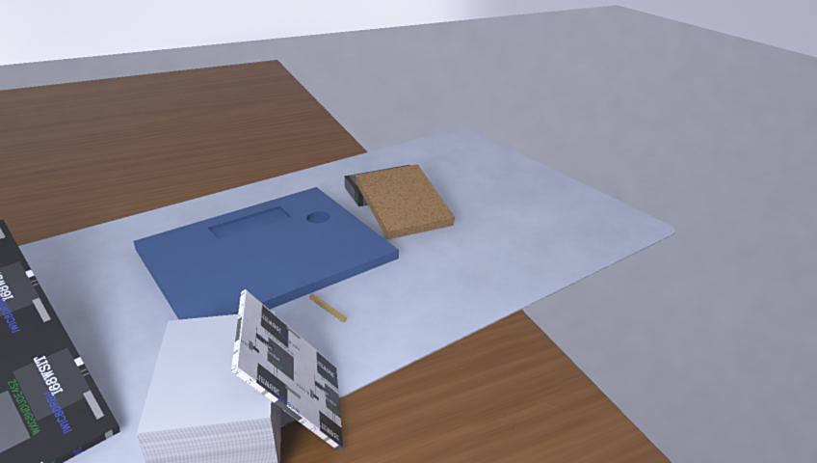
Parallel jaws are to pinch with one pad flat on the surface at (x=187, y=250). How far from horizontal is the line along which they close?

About 90 deg.

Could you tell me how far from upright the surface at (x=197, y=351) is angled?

About 90 deg.

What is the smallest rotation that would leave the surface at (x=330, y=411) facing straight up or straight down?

About 54 deg.

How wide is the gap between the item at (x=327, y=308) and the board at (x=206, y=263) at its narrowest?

About 0.6 cm.

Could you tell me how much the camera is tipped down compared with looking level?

About 31 deg.

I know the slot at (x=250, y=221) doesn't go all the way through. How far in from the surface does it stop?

About 0.4 cm.

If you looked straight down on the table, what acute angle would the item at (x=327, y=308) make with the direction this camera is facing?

About 45 deg.

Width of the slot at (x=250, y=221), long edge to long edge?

About 2.7 cm.

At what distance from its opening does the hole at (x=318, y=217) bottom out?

About 0.5 cm.

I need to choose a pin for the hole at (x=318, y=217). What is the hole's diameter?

About 2.3 cm.

